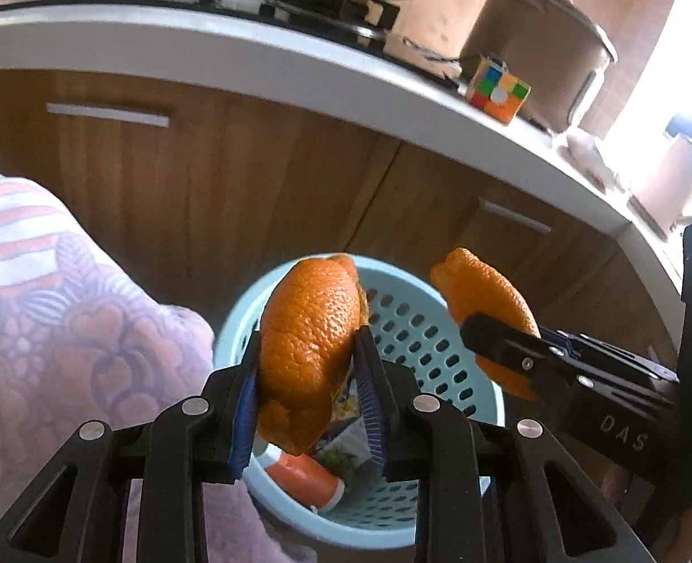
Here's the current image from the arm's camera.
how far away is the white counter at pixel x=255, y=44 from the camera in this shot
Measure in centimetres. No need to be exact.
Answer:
22 centimeters
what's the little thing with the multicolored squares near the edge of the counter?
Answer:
a rubik's cube
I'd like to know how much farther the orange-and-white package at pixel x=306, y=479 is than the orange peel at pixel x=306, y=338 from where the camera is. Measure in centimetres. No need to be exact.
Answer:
22 centimeters
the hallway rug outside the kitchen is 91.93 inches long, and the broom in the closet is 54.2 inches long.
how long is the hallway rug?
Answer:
the hallway rug is 91.93 inches long.
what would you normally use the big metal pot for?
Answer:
it's normally used for cooking food, like boiling or simmering things.
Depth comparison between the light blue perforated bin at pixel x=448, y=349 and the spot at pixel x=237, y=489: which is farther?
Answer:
The light blue perforated bin at pixel x=448, y=349
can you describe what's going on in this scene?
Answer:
a black gripper is holding a piece of orange peel over a light blue bin with holes in its side, and there's another piece of peel by a second gripper on the right. behind them are wooden cabinets under a white counter with a pot and a colorful puzzle cube on it. some pale floral fabric fills the left side.
